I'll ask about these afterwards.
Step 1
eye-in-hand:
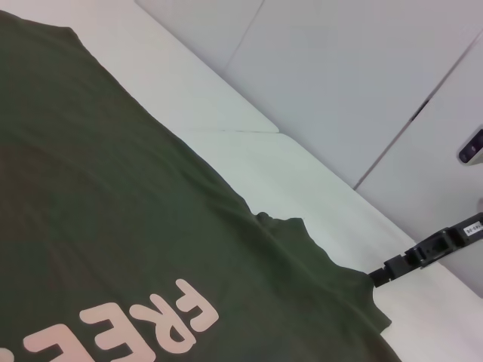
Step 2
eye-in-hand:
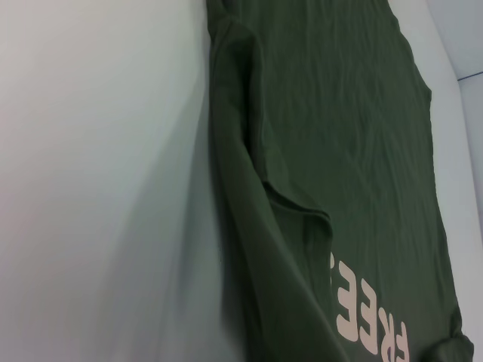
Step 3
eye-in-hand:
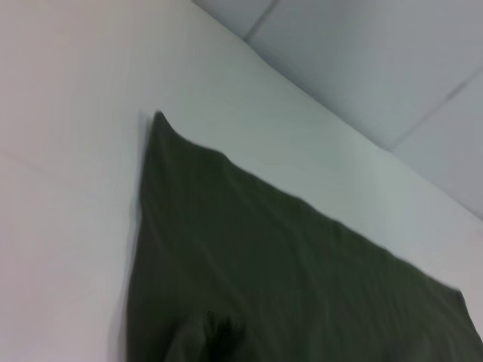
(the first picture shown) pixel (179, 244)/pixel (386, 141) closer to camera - Pixel (179, 244)
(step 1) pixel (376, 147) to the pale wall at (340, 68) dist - 15.9 cm
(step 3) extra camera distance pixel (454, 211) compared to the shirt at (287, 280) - 57.2 cm
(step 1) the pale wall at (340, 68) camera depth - 83.5 cm
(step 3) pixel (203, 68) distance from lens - 64.9 cm
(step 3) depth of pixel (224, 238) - 40.4 cm
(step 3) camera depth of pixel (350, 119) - 93.3 cm
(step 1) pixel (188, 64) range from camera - 92.7 cm
